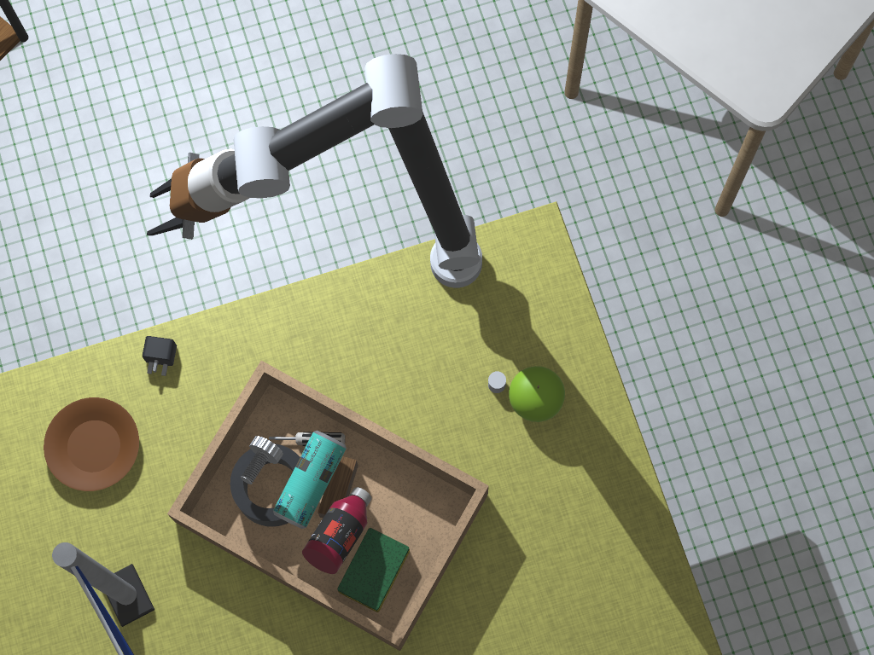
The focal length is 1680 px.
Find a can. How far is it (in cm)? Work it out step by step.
Position in the image: (309, 479)
Edges: (288, 521), (331, 437)
Size in the image = √((331 - 288)² + (521 - 437)²) = 94 px
True size ≈ 13.2 cm
Depth = focal length · true size / size in the image = 1680 · 13.2 / 94 = 235.9 cm
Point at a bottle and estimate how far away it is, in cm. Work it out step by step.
Position in the image: (338, 532)
Edges: (315, 567), (364, 490)
Size in the image = √((364 - 315)² + (567 - 490)²) = 91 px
True size ≈ 13.0 cm
Depth = focal length · true size / size in the image = 1680 · 13.0 / 91 = 240.0 cm
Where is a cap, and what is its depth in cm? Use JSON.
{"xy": [497, 382], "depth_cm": 248.8}
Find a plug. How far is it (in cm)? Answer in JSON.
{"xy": [159, 353], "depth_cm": 249.8}
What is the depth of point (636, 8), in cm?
288.0
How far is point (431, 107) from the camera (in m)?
3.332
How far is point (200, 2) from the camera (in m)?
3.401
